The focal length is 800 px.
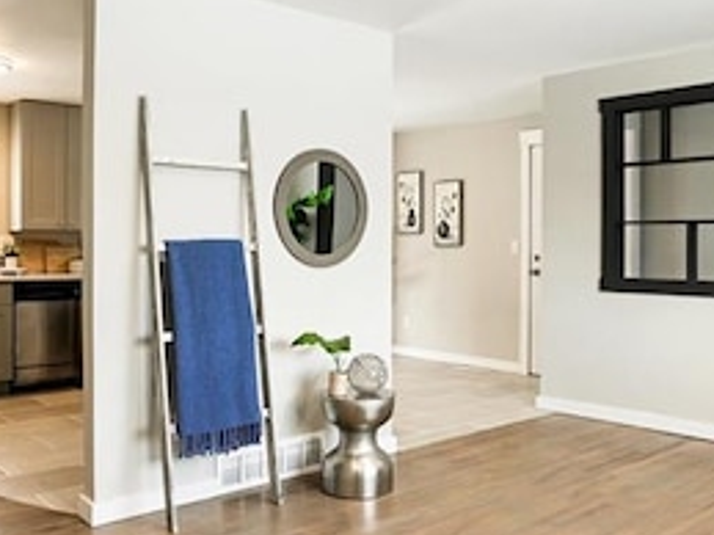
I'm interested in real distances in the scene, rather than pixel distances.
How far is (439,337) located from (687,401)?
3.34 m

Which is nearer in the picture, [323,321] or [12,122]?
[323,321]

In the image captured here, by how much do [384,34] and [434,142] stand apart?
3.74 meters

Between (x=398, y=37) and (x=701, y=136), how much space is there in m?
2.22

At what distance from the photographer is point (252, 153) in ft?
12.7

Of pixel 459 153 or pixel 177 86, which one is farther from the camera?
pixel 459 153

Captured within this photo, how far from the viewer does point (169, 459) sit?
3391 mm

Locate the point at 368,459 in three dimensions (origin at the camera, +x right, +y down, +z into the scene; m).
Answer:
(0.05, 0.90, 3.77)

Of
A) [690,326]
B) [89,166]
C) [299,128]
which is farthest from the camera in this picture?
[690,326]

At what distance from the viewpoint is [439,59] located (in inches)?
205

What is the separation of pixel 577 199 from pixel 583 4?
1.80m

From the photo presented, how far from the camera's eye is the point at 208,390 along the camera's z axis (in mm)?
3550

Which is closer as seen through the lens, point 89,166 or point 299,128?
point 89,166

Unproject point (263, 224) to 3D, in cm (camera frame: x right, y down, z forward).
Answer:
(-47, -21, 396)

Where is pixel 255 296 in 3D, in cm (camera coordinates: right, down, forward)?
(-50, 14, 384)

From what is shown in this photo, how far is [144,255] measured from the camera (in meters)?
3.53

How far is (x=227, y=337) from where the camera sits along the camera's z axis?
3.64 meters

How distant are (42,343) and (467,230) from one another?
402cm

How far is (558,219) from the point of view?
5.68 metres

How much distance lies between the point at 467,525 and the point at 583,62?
10.9 ft

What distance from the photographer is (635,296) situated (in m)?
5.29

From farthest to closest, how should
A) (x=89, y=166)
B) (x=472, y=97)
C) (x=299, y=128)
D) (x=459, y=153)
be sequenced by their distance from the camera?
(x=459, y=153) > (x=472, y=97) > (x=299, y=128) > (x=89, y=166)

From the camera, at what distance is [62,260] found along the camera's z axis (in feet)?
23.2
